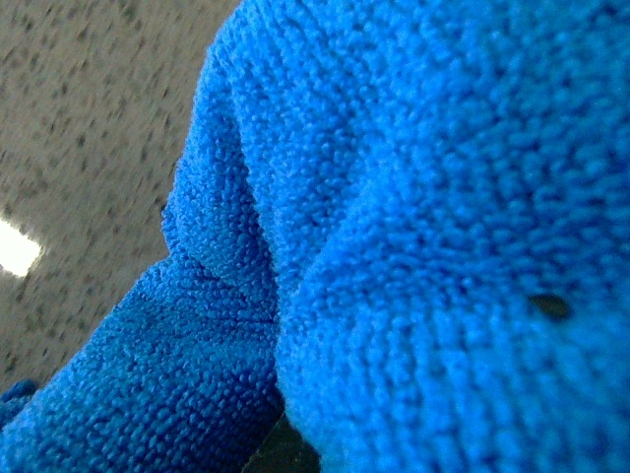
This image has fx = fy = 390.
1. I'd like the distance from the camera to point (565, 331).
6.7 cm
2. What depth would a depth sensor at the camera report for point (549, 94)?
5.1 cm
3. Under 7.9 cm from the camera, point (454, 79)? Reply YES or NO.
YES
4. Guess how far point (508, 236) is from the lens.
6.3 cm
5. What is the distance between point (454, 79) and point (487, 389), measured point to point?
4.9 cm
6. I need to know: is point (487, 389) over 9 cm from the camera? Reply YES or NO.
NO
